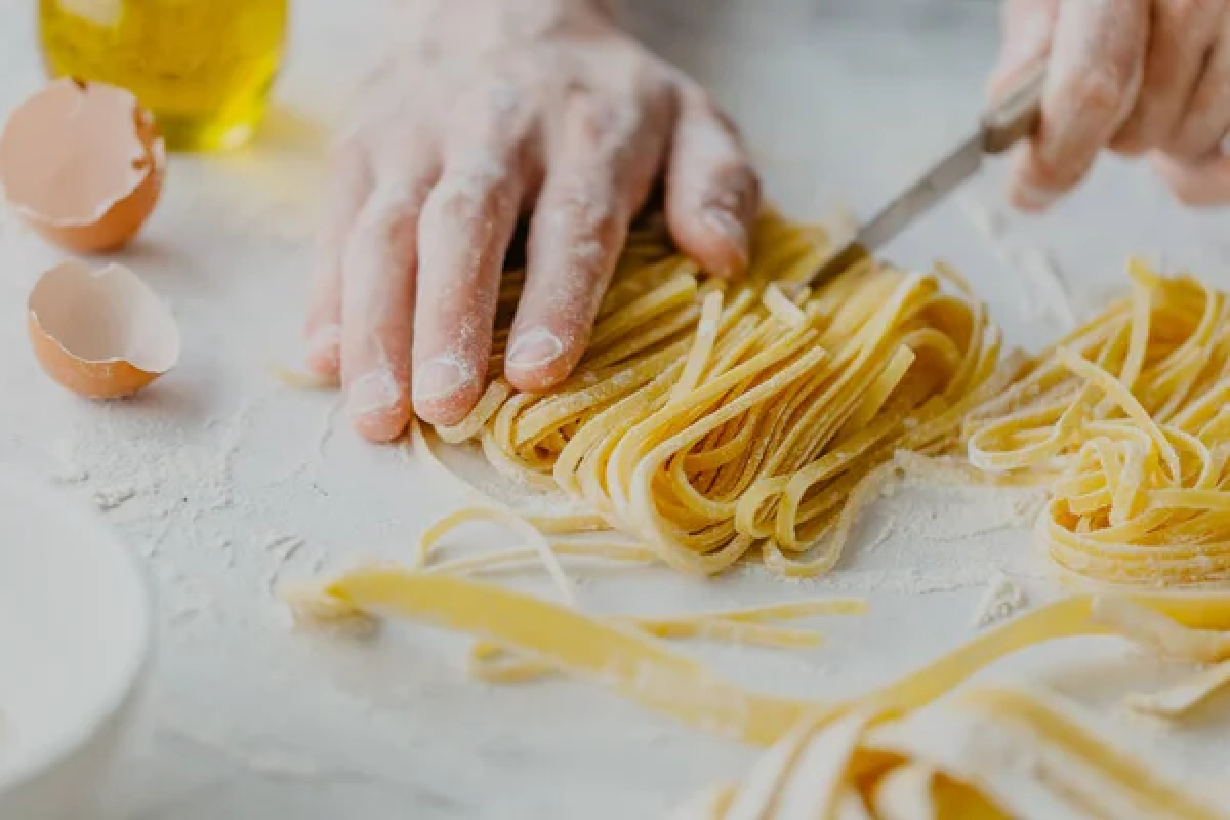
**Question:** How far off is the knife at (946, 175) from whoever took this picture? Use cm. Just the number.
**Answer:** 79

**Question:** I'd like the distance from the camera to the broken egg shell half at (101, 331). Use cm. Just the number.
**Answer:** 75

**Question:** Of the point at (421, 484) and the point at (933, 1), which lies nearer to the camera?
**Answer:** point at (421, 484)

**Question:** Where along the depth axis is the point at (698, 503), counting from the camera? Use cm. Just the number.
**Answer:** 71

**Question:** I need the actual distance from the point at (698, 503) to the point at (933, 1), not the on-screen one. Use cm. Just the number.
**Answer:** 38

